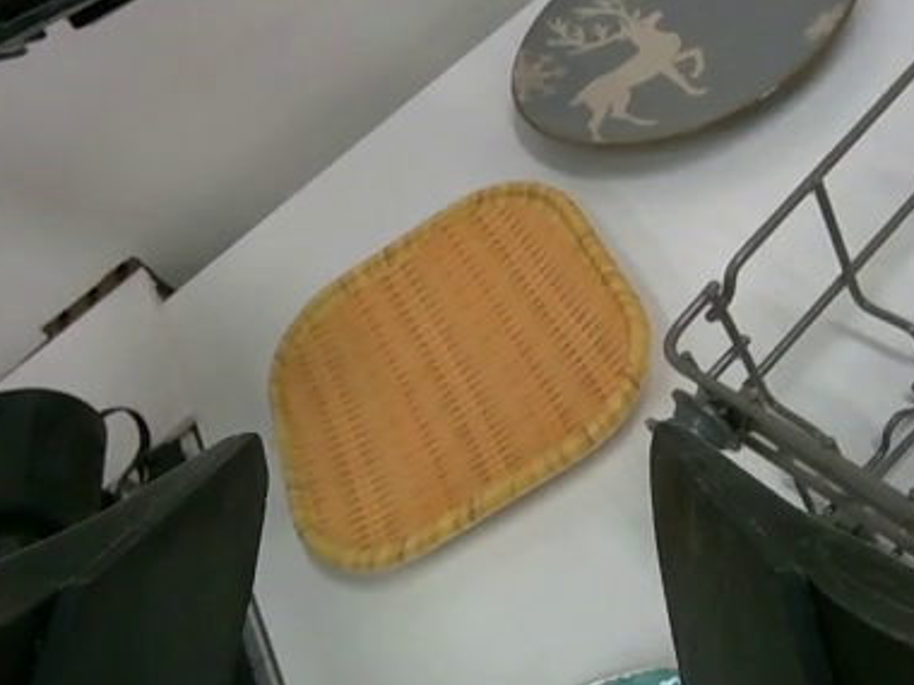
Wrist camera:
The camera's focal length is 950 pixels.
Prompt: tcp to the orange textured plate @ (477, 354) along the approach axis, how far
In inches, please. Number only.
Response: 8.8

